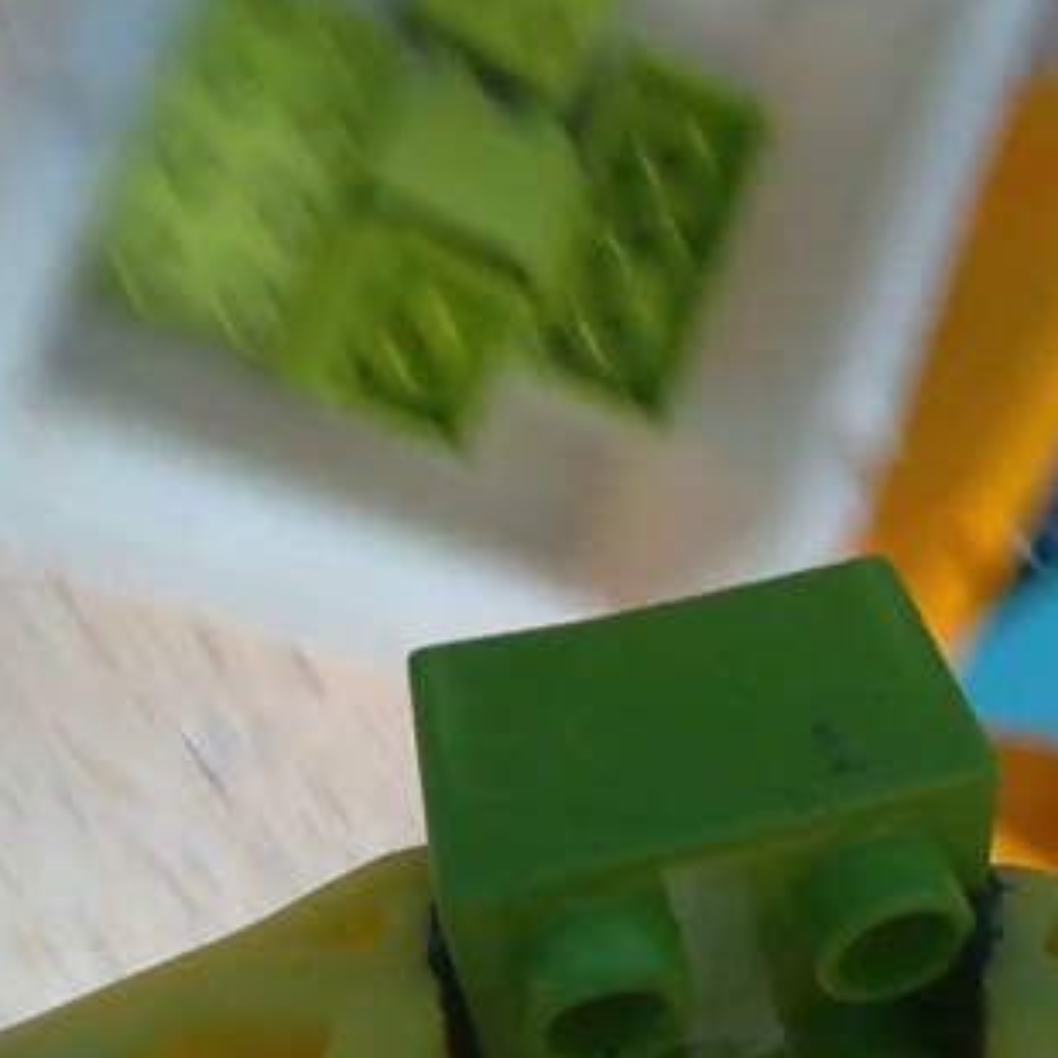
Operator: From the camera's view, to catch the green lego seen at x=713, y=802 before it topples sideways into the blue lego seen at x=1049, y=672, put the support on its right or left side? Format: JSON
Robot: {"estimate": "right"}
Operator: If the blue lego seen at x=1049, y=672 is nudged a bit to the right in the camera view, does the horizontal gap between it and the small green brick seen at x=470, y=169 shrink? Format: JSON
Robot: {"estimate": "no"}
Operator: Would a hand coming straight in from the right edge of the frame pass the green lego seen at x=713, y=802's horizontal position before reaching the small green brick seen at x=470, y=169's? Format: JSON
Robot: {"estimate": "yes"}
